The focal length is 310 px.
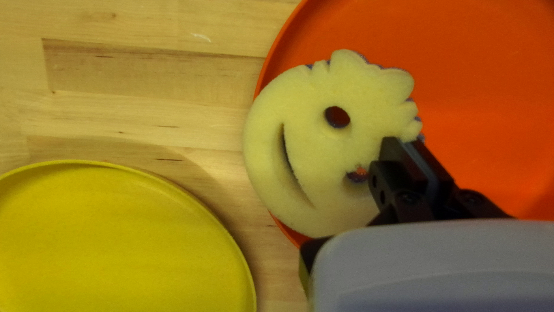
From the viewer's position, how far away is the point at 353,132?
0.156 meters

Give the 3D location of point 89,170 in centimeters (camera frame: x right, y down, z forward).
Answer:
(-14.4, 1.0, 23.9)

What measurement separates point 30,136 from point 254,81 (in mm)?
175

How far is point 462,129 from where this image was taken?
8.92 inches

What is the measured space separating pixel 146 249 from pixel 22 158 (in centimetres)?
11.8

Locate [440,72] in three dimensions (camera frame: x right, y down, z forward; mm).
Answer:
(114, -59, 215)

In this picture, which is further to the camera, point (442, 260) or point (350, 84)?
point (350, 84)

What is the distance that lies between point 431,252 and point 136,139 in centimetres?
21.9

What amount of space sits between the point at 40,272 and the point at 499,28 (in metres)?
0.404

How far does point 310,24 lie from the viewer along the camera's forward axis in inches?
7.97

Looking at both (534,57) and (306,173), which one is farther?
(534,57)

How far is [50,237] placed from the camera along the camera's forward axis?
25.9 centimetres

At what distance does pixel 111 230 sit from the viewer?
25.6cm

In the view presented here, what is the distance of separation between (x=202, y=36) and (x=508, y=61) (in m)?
0.211

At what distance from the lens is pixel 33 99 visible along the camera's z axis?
8.91 inches

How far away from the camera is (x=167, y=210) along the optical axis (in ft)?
0.818

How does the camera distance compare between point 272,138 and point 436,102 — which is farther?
point 436,102

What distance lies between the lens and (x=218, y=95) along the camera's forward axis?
22.5 centimetres

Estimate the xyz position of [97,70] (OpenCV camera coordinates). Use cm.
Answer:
(-12.6, -6.1, 22.0)

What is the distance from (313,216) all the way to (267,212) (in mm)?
82

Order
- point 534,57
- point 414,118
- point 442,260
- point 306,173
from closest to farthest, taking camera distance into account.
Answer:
point 442,260, point 414,118, point 306,173, point 534,57

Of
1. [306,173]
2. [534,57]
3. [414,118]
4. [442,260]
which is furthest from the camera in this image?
[534,57]

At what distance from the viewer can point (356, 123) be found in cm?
15.3
